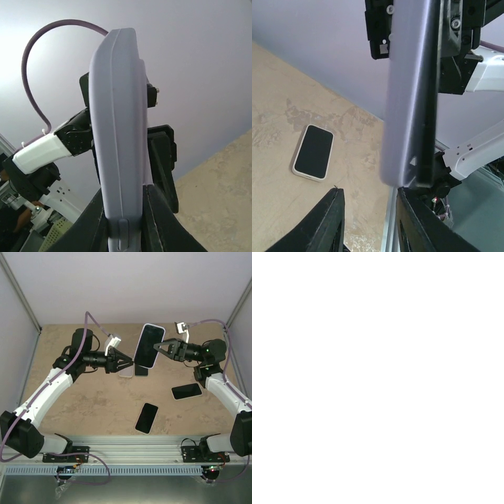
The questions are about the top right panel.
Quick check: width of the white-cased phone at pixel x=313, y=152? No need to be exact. 3 inches
